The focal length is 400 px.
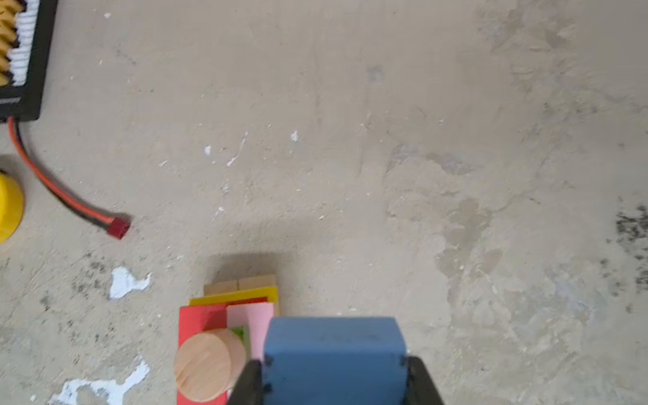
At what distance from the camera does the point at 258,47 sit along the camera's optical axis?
346mm

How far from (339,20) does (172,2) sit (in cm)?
15.7

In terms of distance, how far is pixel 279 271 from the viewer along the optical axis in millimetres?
306

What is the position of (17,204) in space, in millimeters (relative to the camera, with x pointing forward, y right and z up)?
(319, -239, 0)

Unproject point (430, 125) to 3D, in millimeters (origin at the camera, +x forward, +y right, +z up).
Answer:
(323, 86, 59)

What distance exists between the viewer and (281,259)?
1.012 ft

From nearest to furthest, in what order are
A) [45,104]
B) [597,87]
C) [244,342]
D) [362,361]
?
[362,361], [244,342], [597,87], [45,104]

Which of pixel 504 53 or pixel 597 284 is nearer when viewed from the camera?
pixel 597 284

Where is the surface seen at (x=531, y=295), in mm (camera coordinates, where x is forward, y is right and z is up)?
(294, 146, -60)

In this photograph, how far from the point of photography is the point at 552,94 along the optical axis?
0.32 meters

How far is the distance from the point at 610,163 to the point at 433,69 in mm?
151

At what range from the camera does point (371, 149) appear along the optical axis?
32.2 centimetres

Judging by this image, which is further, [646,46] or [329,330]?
[646,46]

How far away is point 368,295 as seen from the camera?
11.80 inches

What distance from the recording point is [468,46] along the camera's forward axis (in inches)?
13.23

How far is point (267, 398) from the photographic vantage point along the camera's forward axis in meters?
0.09

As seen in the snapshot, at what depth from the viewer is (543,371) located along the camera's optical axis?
28.5 centimetres

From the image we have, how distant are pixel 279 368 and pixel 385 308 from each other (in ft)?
0.72

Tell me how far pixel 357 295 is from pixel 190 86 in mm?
213

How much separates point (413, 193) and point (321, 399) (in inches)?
9.44

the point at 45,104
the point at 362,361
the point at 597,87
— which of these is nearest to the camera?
the point at 362,361

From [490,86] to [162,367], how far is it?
320 millimetres

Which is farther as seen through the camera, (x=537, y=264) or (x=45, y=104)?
(x=45, y=104)
